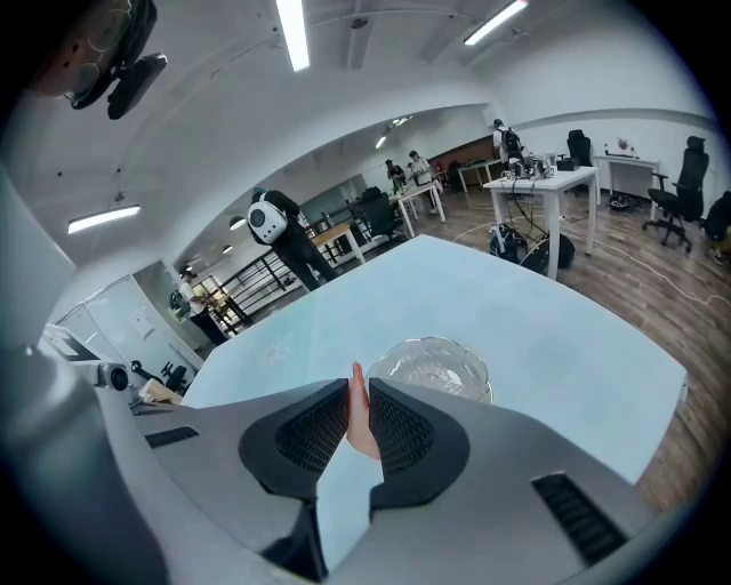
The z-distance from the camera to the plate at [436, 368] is twenty-one centimetres.
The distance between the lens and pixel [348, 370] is twenty-nine centimetres.
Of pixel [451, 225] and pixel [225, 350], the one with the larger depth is pixel [451, 225].
